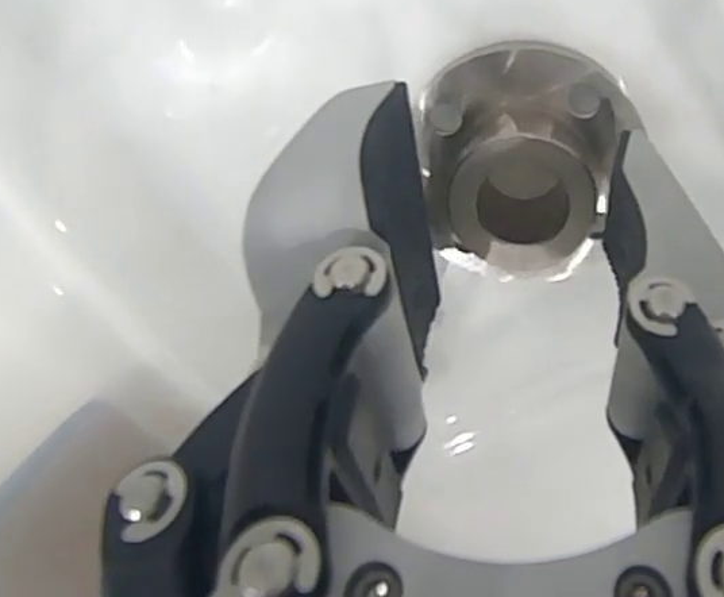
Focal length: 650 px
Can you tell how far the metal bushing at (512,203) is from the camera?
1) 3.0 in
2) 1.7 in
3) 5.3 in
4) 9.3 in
3) 5.3 in
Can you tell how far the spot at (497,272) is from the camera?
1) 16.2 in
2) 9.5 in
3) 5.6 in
3) 5.6 in
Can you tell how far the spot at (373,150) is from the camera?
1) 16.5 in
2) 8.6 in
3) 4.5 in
3) 4.5 in
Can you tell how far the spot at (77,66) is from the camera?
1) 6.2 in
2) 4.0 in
1) 6.2 in
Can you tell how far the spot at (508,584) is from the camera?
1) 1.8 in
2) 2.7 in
2) 2.7 in
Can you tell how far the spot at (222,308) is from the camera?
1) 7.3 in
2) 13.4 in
1) 7.3 in
